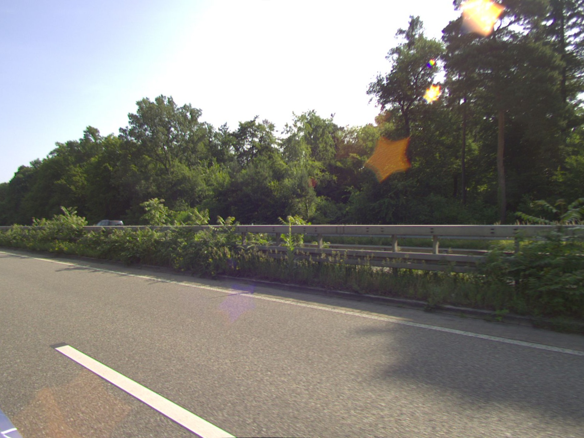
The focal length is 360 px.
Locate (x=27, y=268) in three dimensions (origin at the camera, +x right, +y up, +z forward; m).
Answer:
(-9.35, -1.68, 12.29)

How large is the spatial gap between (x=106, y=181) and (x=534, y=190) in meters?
65.7

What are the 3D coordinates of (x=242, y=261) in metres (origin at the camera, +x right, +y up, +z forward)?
(-1.30, -1.08, 9.47)

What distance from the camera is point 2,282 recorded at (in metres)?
9.11

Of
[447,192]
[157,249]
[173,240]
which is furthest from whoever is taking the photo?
[447,192]

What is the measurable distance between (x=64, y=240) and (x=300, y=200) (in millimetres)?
24987

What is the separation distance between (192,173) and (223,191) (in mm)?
17359

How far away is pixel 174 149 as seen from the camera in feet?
229

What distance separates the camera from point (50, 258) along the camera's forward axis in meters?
16.5

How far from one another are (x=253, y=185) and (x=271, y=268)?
3463 centimetres

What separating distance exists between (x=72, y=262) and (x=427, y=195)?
92.4 feet

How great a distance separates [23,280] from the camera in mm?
9443

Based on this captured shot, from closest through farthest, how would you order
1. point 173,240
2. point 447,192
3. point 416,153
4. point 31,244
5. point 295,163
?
point 173,240 < point 31,244 < point 447,192 < point 416,153 < point 295,163

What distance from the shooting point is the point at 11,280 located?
9.40 metres

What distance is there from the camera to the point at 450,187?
33.0 m

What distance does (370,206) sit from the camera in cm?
3408

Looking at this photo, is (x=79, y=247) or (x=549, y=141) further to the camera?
(x=549, y=141)

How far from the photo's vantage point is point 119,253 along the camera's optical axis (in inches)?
499

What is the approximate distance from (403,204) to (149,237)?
24.7 m

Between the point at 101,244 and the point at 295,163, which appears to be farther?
the point at 295,163

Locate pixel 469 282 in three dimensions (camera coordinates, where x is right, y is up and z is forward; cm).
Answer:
(301, -105, 641)

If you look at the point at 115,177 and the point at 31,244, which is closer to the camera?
the point at 31,244

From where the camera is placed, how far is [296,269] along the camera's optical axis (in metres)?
8.27
